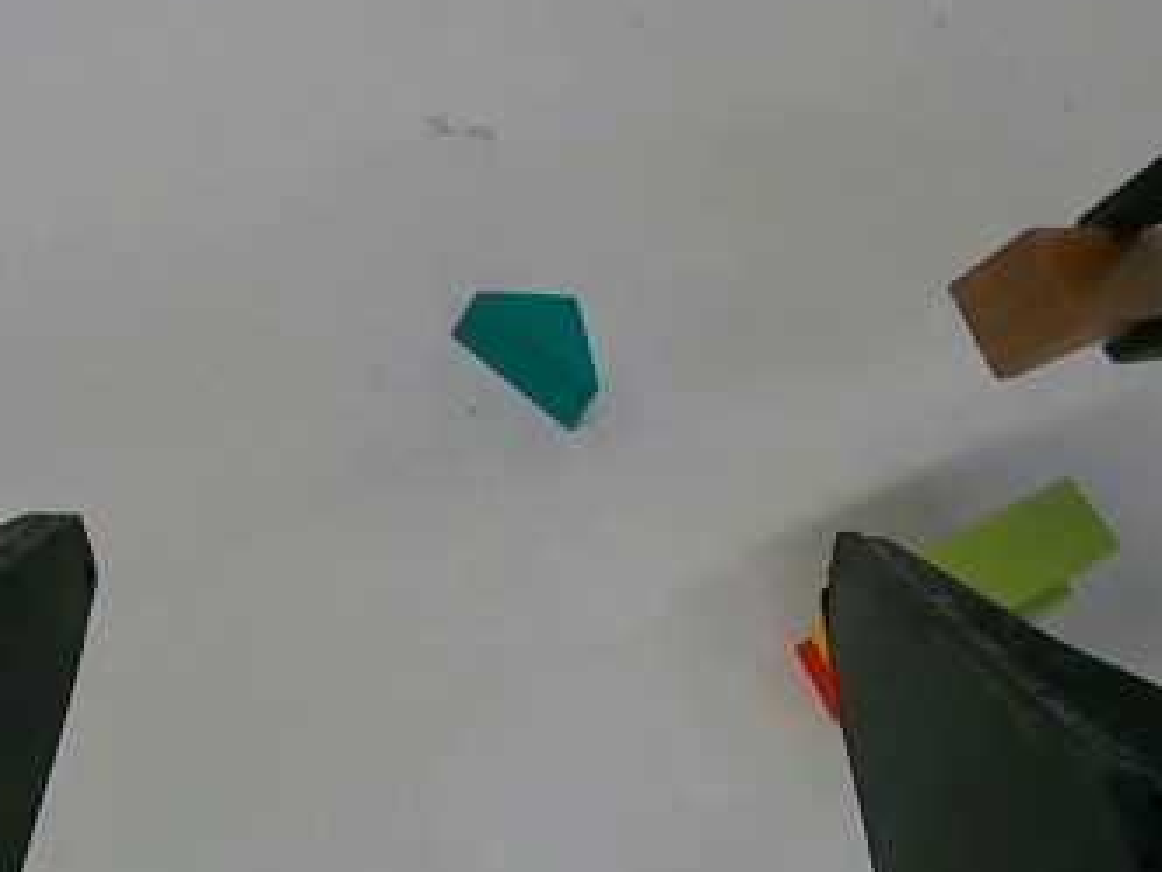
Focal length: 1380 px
> Reading the image from its top edge downward, does the teal peaked block at (530, 337) come after the lime-green block at (1020, 558)?
no
> If pixel rows were numbered from the bottom of the photo upward, which of the lime-green block at (1020, 558) or the teal peaked block at (530, 337) would sit on a higher-numbered row?
the teal peaked block
> If this photo were mirrored left-to-right, would the lime-green block at (1020, 558) then appear to the left of the teal peaked block at (530, 337)?
yes
> Would a robot that believes the lime-green block at (1020, 558) is further right than the teal peaked block at (530, 337) in this view be mistaken?
no
